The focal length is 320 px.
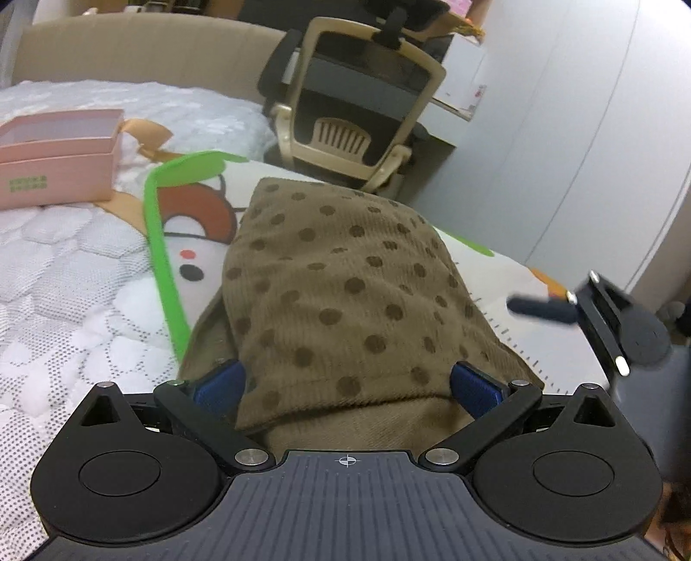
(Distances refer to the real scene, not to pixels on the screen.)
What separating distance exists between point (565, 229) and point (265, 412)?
1.059 meters

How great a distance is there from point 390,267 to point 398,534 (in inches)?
5.49

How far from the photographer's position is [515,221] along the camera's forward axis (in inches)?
42.10

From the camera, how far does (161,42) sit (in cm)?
84.5

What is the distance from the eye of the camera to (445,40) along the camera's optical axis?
4.205 ft

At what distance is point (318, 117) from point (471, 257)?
2.664 ft

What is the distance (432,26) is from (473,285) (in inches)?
73.63

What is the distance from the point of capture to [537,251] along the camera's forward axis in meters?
0.963

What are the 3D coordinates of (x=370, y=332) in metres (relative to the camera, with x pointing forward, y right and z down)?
(0.138, 0.010, 0.021)

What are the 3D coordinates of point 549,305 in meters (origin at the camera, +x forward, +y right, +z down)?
(0.185, 0.135, 0.014)

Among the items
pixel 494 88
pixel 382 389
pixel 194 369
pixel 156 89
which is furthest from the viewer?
pixel 494 88

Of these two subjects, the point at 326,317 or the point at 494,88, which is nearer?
the point at 326,317

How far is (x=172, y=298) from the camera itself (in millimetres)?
183

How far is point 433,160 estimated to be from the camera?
1652mm

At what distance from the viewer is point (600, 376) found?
0.313m

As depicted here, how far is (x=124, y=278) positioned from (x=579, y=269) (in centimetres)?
104.8

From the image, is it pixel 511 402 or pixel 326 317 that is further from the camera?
pixel 326 317

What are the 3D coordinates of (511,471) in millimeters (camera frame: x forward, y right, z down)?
(51, 33, 37)

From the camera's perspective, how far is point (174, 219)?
24.0cm

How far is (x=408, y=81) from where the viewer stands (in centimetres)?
86.9

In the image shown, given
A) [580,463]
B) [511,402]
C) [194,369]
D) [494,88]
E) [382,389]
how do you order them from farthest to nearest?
[494,88] → [194,369] → [382,389] → [511,402] → [580,463]

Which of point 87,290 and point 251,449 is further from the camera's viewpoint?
point 87,290

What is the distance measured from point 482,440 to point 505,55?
5.633 feet
